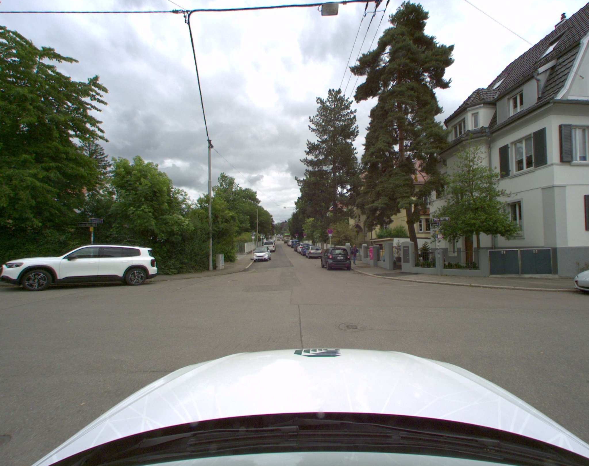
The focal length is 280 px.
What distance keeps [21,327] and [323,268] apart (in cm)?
1652

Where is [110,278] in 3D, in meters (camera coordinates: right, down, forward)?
(-7.14, 1.80, 11.39)

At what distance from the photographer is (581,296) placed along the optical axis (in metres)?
8.15

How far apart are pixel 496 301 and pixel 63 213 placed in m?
18.7

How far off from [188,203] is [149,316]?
1254 centimetres

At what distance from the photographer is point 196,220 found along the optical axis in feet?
60.1

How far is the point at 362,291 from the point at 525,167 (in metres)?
14.9

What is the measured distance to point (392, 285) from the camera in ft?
36.8

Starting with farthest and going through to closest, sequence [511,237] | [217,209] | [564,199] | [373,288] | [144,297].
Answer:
[217,209], [511,237], [564,199], [373,288], [144,297]

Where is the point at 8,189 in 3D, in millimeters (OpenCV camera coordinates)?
(-10915, -1632, 11575)

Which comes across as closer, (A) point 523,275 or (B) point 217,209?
(A) point 523,275

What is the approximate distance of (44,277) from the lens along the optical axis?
10.2 metres

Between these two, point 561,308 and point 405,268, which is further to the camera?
point 405,268

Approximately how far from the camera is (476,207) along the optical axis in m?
12.9

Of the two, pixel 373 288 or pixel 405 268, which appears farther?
pixel 405 268

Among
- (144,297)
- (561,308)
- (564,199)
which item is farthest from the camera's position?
(564,199)

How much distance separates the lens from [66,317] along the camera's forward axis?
256 inches

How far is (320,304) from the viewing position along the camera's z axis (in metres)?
7.47

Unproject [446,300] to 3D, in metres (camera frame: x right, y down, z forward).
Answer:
(4.39, 1.92, 7.68)

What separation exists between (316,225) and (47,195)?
111 ft

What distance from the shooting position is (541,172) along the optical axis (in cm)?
1315

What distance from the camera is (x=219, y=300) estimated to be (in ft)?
27.4

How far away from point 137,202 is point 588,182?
2235cm
